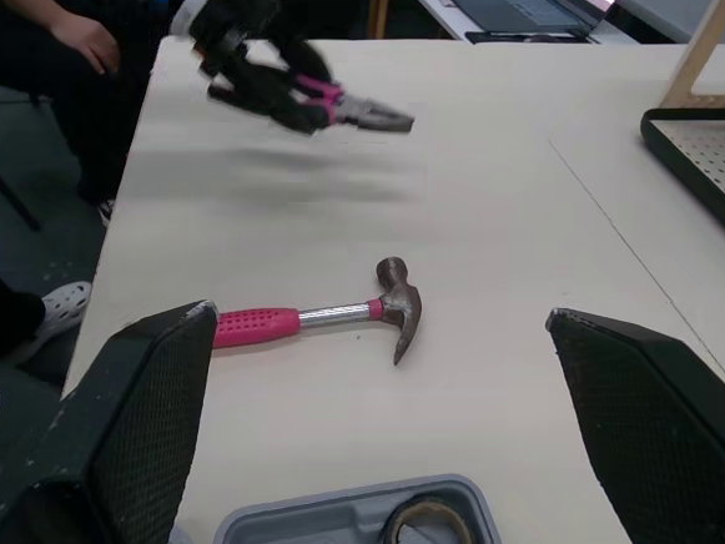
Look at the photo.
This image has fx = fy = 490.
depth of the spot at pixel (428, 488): 222 mm.
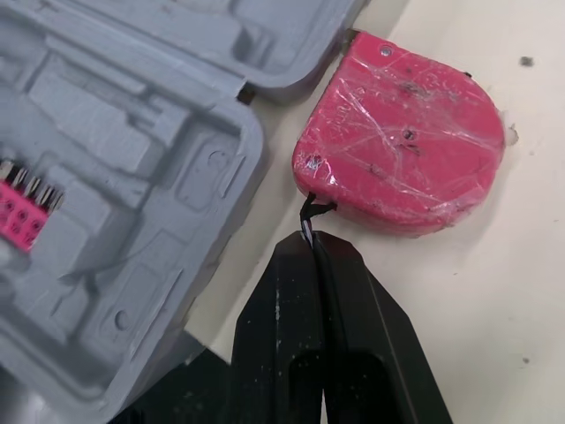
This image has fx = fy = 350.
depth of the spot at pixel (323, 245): 89 mm.
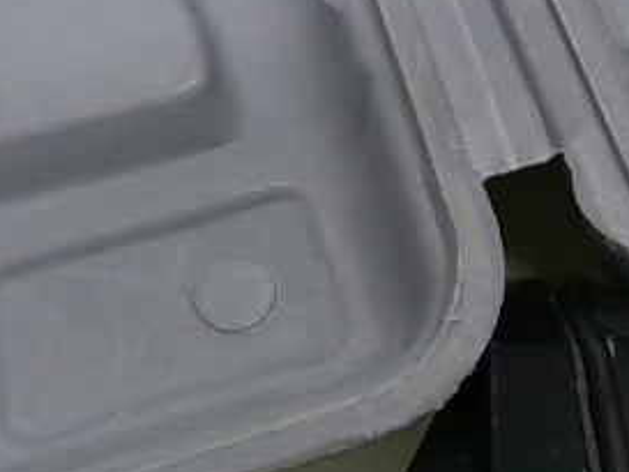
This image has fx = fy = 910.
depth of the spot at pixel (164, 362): 90 mm.
